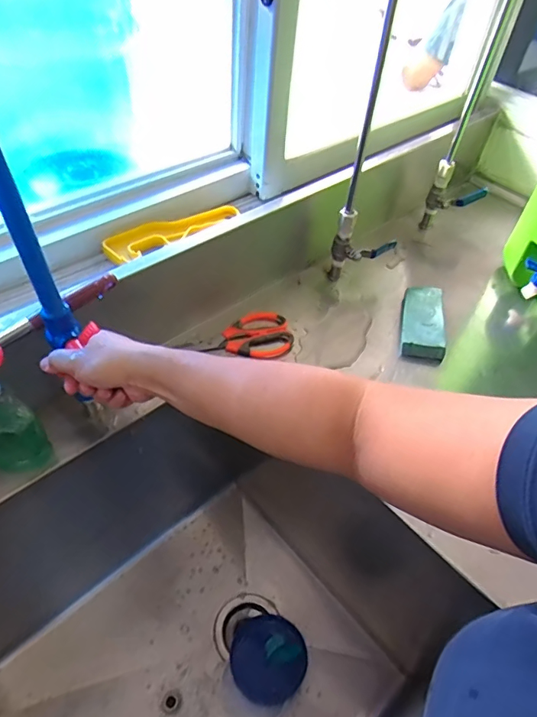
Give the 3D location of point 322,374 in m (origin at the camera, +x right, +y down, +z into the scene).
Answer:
(0.045, 0.013, 0.393)

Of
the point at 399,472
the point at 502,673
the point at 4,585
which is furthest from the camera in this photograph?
the point at 4,585

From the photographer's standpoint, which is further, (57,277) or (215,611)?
(215,611)

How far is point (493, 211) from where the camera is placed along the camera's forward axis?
1.125 metres

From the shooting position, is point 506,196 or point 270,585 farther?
point 506,196

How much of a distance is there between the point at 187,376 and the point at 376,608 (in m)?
0.553

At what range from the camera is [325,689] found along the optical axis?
2.541 feet

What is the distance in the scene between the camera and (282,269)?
884mm

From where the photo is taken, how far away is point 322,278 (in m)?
0.845

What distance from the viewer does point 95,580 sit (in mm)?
1329

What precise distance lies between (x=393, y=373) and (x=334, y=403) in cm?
36.7

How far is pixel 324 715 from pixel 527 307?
747 mm

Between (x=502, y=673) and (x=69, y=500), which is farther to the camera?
(x=69, y=500)

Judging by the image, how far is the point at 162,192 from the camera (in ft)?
2.335

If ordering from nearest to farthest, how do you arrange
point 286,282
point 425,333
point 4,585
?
point 425,333 < point 286,282 < point 4,585

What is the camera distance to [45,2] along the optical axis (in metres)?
0.595

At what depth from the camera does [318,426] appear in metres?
0.378

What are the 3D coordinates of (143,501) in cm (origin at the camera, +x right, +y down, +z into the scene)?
(-33.6, 38.4, 130.3)

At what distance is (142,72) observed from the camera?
77.0 centimetres

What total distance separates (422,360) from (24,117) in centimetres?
68.2

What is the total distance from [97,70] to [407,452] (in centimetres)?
65.5

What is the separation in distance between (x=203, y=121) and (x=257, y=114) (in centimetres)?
12.3

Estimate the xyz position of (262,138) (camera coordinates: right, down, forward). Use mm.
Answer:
(-9, -320, 693)
